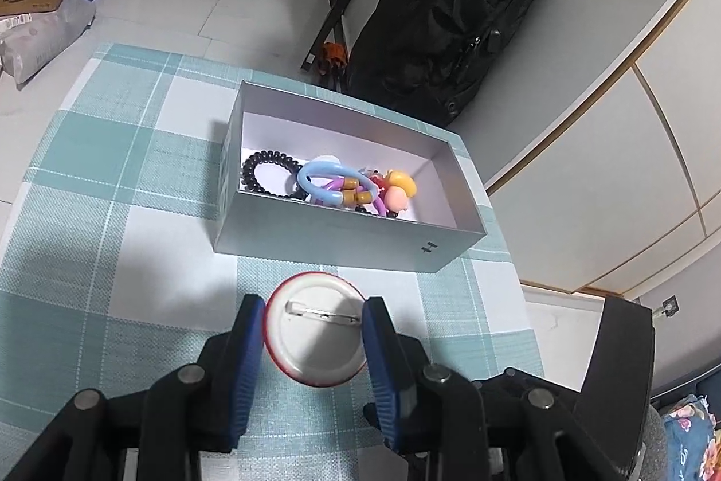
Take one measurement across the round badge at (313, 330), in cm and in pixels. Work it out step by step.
Physical size ~ 4.2 cm
Edges: (313, 271), (314, 387)
Size in pixels = sqrt((314 - 313)**2 + (387 - 271)**2) = 116 px
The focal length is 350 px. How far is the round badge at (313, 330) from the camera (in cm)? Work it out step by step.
Depth = focal length * physical size / size in pixels = 350 * 4.2 / 116 = 12.7 cm
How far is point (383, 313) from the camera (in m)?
0.107
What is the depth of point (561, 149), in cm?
42.1
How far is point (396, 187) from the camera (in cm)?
27.7
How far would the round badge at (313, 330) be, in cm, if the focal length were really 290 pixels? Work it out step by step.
Depth = focal length * physical size / size in pixels = 290 * 4.2 / 116 = 10.5 cm
